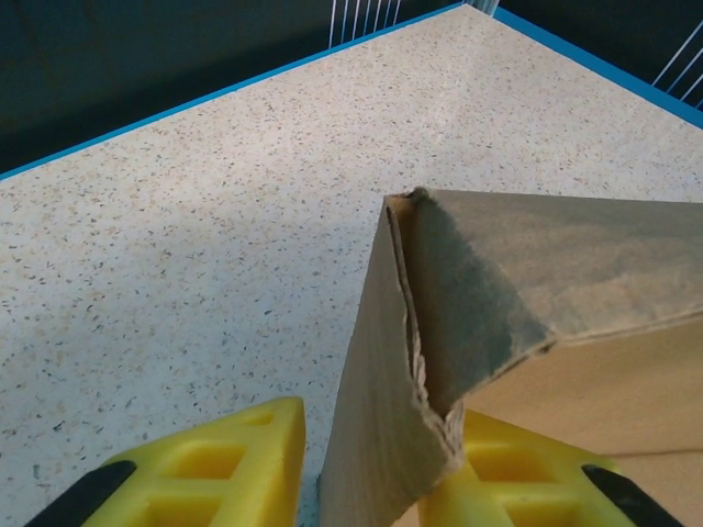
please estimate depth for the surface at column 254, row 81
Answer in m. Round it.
0.38 m

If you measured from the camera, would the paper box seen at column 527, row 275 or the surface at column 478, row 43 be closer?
the paper box seen at column 527, row 275

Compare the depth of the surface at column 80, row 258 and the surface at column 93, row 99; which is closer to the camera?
the surface at column 80, row 258

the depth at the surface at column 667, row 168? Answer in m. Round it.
0.40 m

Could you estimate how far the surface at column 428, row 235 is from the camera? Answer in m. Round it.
0.08 m

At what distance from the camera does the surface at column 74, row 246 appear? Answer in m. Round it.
0.25 m

